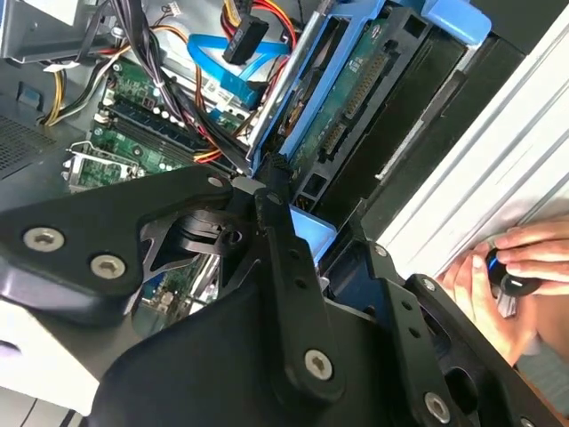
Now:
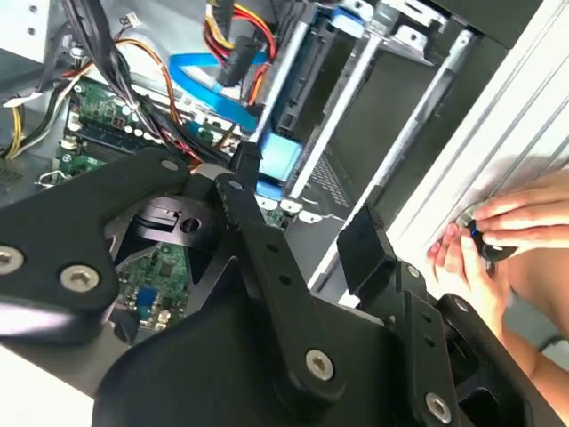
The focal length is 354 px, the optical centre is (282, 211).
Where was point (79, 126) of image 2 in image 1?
[112, 102]
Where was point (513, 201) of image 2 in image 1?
[541, 232]
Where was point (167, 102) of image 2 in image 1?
[193, 88]
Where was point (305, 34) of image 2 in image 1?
[319, 24]
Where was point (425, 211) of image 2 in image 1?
[443, 232]
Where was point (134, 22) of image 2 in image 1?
[175, 11]
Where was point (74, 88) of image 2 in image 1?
[112, 66]
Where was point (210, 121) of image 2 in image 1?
[234, 113]
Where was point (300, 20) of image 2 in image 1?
[316, 11]
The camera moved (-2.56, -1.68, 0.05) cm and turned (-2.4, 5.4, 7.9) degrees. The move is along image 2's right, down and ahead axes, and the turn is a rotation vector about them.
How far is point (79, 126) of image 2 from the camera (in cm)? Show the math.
In image 1: (112, 102)
Lens distortion: small
Corrected for the turn = (112, 102) rotated by (2.4, -5.4, -7.9) degrees = (51, 108)
Disparity in x = 51 − 79 = -28 px
Pixels from centre = 51 − 282 = -231 px
Depth = (focal length × move right − pixels from centre × move ahead) ÷ disparity = (354 × (-2.56) − (-231) × 0.05) ÷ (-28) = (-906.24 − (-11.55)) ÷ (-28) = -894.69 ÷ (-28) = 32.0 cm
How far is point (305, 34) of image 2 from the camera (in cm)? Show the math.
In image 1: (319, 24)
Lens distortion: small
Corrected for the turn = (319, 24) rotated by (2.4, -5.4, -7.9) degrees = (258, 4)
Disparity in x = 258 − 305 = -47 px
Pixels from centre = 258 − 282 = -24 px
Depth = (focal length × move right − pixels from centre × move ahead) ÷ disparity = (354 × (-2.56) − (-24) × 0.05) ÷ (-47) = (-906.24 − (-1.2)) ÷ (-47) = -905.04 ÷ (-47) = 19.3 cm
